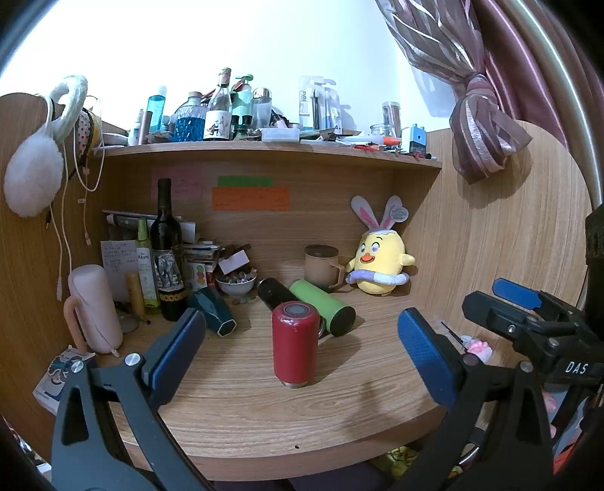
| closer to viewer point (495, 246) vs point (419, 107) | Point (495, 246). |
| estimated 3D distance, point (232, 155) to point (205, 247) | 21.8cm. |
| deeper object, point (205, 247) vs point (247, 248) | Point (247, 248). |
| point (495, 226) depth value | 32.8cm. |
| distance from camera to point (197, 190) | 56.4cm. |
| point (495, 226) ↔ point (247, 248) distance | 58.8cm. |
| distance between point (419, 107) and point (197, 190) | 70.0cm. |
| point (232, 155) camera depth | 43.8cm. |
